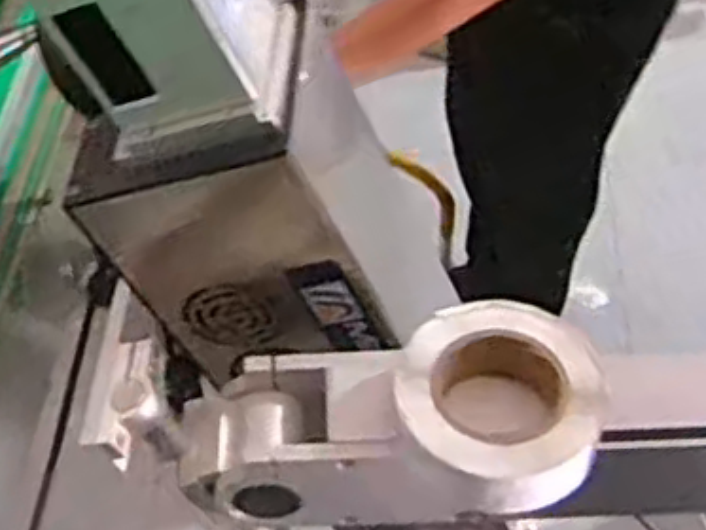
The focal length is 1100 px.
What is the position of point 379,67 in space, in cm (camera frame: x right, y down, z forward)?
(4.1, -31.0, 172.3)

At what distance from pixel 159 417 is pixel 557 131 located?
1.038m

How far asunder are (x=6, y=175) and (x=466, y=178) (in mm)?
1048

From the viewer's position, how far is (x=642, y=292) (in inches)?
86.06

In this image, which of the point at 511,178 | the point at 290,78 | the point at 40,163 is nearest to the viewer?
the point at 290,78

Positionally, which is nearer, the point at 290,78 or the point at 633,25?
the point at 290,78

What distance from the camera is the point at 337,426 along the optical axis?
0.723 metres

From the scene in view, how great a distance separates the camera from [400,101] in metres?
1.765

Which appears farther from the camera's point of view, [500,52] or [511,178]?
[511,178]

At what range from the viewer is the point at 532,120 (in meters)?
1.641

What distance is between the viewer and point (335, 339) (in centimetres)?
81.4

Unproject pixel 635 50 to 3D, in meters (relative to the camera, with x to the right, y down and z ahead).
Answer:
(0.368, -0.281, 1.450)

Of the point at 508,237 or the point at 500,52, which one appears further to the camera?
the point at 508,237

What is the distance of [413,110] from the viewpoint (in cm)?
176.9

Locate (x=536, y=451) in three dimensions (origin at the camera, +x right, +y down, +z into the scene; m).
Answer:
(0.110, 0.112, 0.668)

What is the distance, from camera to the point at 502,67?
1.601 metres

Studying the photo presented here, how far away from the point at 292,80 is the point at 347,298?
0.533 ft

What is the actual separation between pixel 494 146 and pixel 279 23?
103.5 centimetres

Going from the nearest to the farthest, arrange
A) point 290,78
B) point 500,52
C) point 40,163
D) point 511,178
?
point 290,78, point 40,163, point 500,52, point 511,178

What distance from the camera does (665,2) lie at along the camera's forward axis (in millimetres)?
1381

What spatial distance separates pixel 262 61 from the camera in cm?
69.2

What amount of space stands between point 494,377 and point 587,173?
0.969 meters

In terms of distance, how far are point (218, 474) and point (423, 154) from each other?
1.144 meters
